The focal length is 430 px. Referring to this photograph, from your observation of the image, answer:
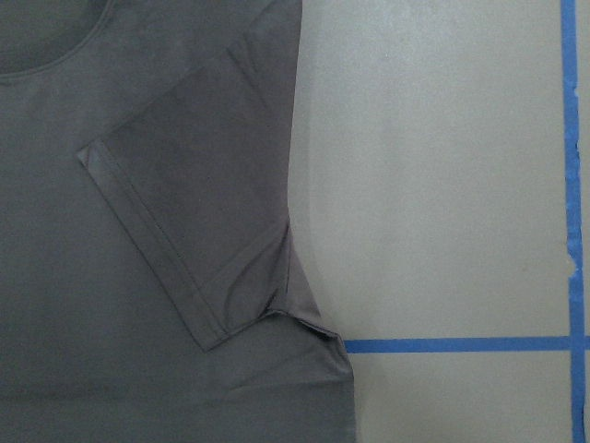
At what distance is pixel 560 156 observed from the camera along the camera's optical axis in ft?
0.961

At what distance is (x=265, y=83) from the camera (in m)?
0.306

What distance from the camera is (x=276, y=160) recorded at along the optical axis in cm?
30.6

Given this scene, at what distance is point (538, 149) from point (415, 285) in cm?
12.6

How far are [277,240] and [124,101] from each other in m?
0.153

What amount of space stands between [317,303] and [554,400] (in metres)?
0.176

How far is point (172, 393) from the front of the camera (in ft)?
1.008

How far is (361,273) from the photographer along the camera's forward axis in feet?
0.992

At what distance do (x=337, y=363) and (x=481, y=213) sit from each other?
145 mm

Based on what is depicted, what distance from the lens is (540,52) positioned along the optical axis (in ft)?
0.965

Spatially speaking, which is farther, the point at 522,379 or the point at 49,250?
the point at 49,250

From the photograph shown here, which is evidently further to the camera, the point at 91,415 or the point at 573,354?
the point at 91,415

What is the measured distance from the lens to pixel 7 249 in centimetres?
31.8

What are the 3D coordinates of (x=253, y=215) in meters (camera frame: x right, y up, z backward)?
(-0.031, 0.003, -0.305)

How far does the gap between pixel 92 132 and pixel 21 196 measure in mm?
72

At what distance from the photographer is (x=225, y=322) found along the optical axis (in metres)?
0.304

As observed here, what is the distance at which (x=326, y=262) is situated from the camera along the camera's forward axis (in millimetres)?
304

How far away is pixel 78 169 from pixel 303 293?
0.620 ft

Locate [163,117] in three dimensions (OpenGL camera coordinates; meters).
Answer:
(-0.097, 0.075, -0.311)

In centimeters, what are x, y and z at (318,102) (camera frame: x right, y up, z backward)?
(1.6, 8.4, -30.4)
